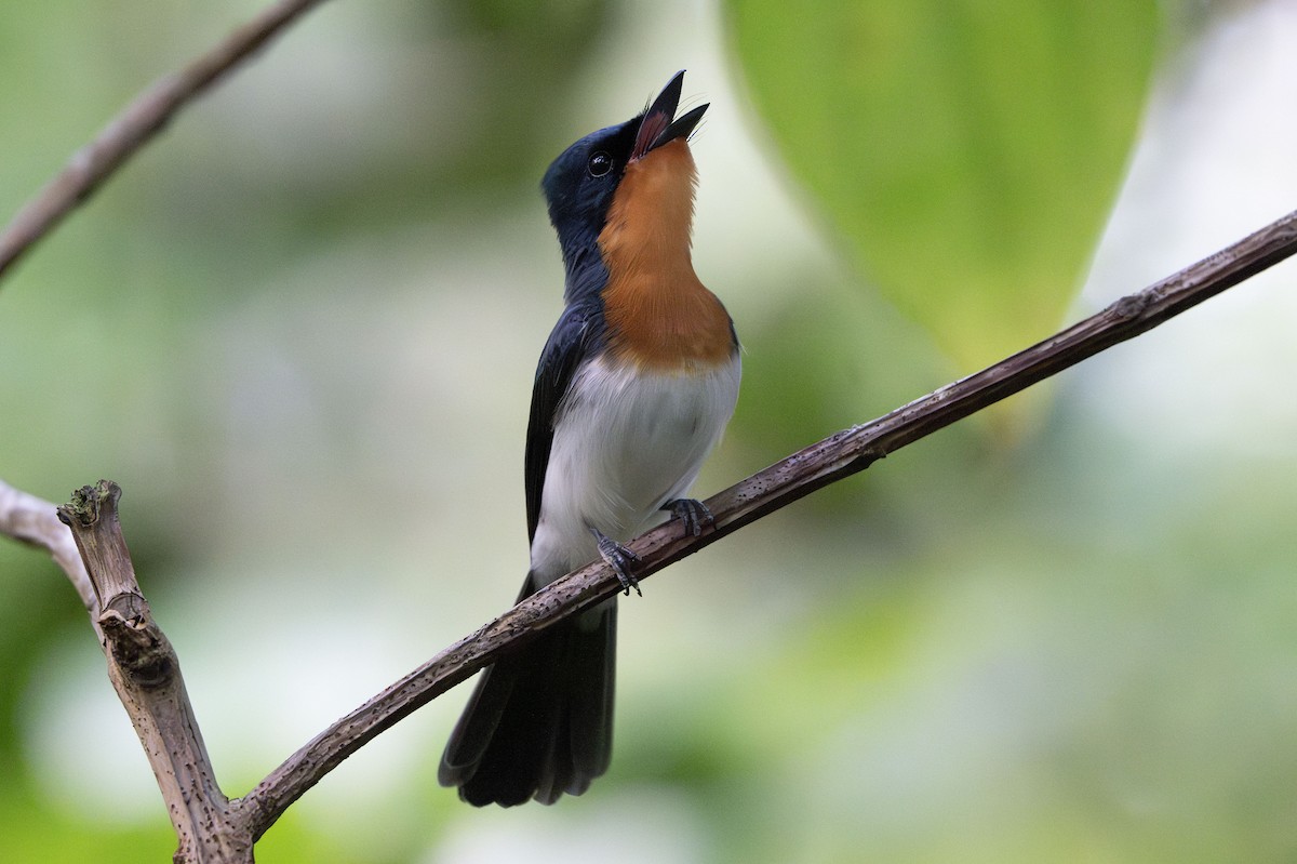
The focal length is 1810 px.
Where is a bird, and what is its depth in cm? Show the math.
Position in the image: (603, 446)
Edges: (531, 798), (681, 71)
Span in the image = √((681 − 531)² + (798 − 71)²) = 742 px
Physical span ≈ 13.5 cm
Depth = focal length × physical span ÷ span in the image = 1810 × 13.5 ÷ 742 = 32.9 cm
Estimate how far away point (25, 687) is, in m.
0.35
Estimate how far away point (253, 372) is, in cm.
40.1
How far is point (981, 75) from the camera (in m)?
0.20
